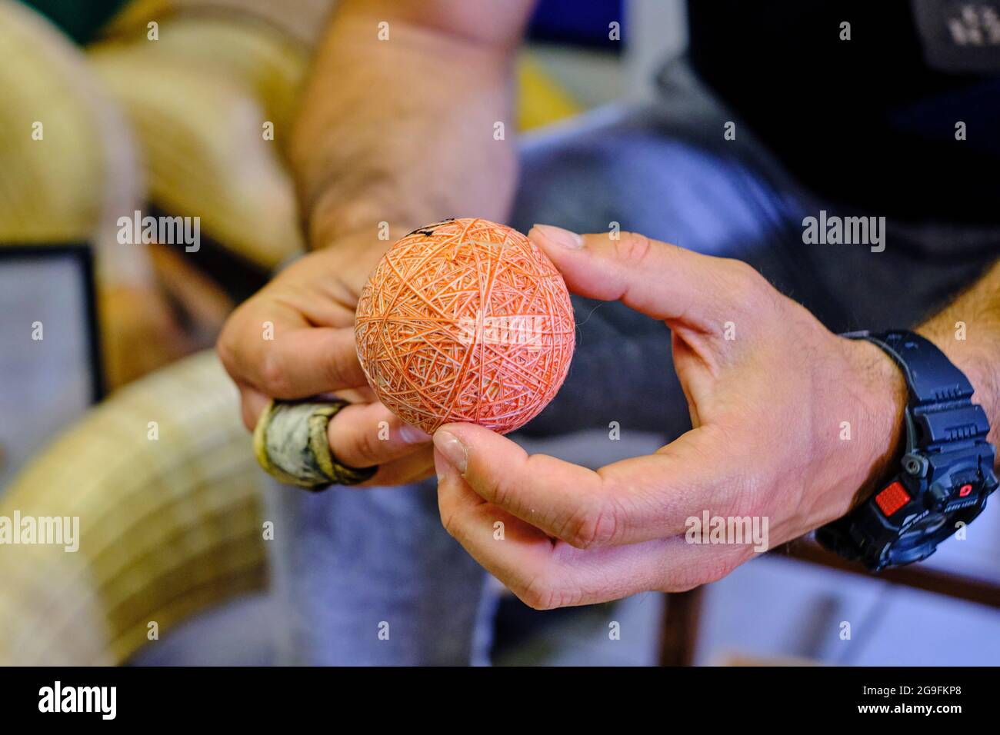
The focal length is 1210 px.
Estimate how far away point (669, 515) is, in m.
0.35
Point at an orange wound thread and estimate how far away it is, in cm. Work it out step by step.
Location: (464, 326)
Opposite edges: (358, 314), (574, 340)
Size in pixels = sqrt((574 - 358)^2 + (340 - 314)^2) = 218 px
Actual size: about 6.4 cm
Distance from the camera = focal length * actual size / size in pixels = 1210 * 6.4 / 218 = 35.5 cm
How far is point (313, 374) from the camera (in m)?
0.42
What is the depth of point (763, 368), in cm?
36.6
